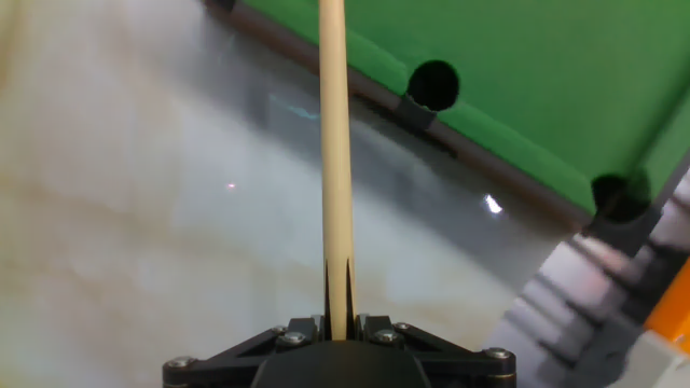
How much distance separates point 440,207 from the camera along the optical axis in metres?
0.396

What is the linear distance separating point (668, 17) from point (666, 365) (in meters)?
0.239

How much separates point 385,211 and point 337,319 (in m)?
0.240

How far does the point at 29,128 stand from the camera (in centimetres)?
37.5

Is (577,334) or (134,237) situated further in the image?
(577,334)

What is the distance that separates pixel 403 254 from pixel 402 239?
0.013 metres

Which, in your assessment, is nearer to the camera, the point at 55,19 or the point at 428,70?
the point at 428,70

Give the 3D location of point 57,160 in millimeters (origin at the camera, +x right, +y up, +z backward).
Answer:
(-225, 23, -378)

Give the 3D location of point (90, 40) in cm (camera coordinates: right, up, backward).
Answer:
(-19.5, 11.3, -37.0)

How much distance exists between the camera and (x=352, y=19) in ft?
1.063

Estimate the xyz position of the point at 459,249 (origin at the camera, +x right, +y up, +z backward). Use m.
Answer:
(0.092, -0.049, -0.401)

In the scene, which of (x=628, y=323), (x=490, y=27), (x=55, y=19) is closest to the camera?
(x=490, y=27)

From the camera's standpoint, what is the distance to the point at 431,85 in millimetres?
338

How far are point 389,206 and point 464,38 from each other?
0.459 feet

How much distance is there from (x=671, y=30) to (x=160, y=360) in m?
0.453

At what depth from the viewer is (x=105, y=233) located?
386 millimetres

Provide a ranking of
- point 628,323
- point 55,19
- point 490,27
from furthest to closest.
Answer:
point 628,323
point 55,19
point 490,27

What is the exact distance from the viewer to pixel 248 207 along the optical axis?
15.32 inches

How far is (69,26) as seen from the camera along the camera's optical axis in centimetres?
36.8

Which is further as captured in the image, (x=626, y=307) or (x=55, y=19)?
(x=626, y=307)

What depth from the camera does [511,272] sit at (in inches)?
15.93

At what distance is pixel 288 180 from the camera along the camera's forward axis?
38.8cm

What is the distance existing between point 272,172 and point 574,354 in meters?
0.298
